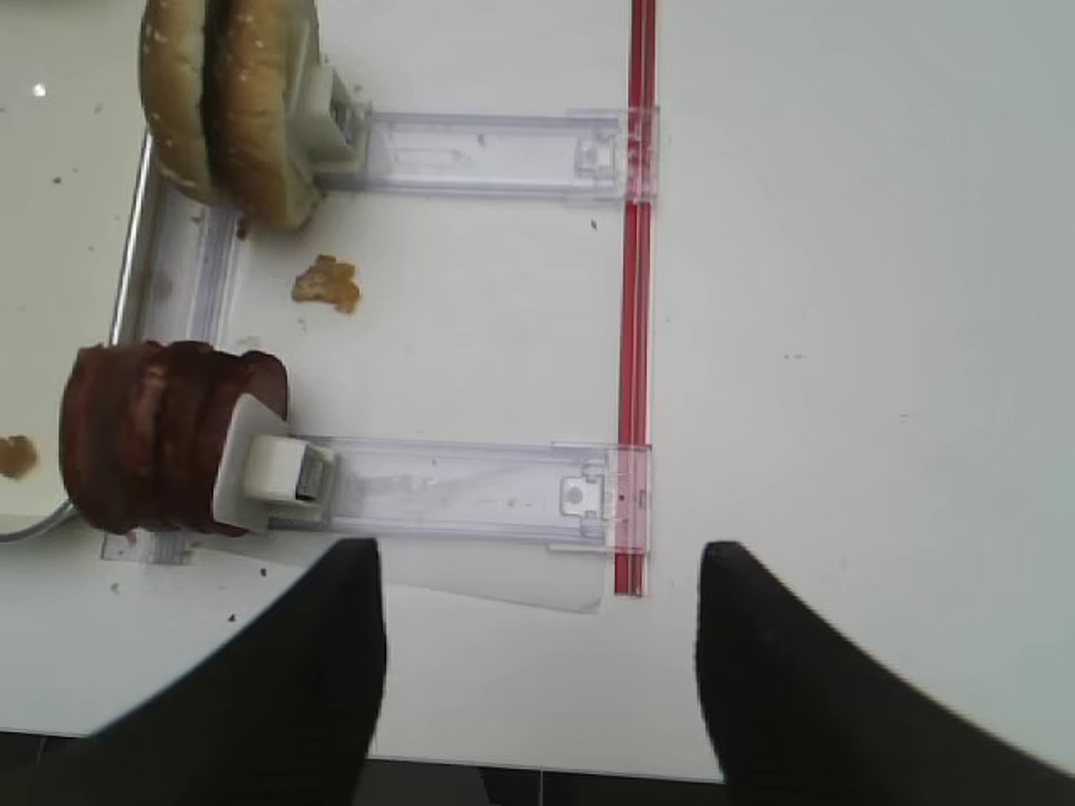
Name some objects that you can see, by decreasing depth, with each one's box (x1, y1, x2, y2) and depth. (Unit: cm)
1. clear plastic rail: [314, 109, 658, 202], 32.6 cm
2. brown crumb: [292, 255, 361, 314], 31.7 cm
3. red strip: [615, 0, 657, 596], 31.6 cm
4. metal tray: [0, 136, 161, 542], 30.3 cm
5. brown crumb: [0, 435, 39, 480], 30.2 cm
6. clear plastic rail: [270, 438, 650, 552], 29.3 cm
7. bread bun: [210, 0, 321, 230], 25.3 cm
8. bread bun: [139, 0, 228, 203], 23.9 cm

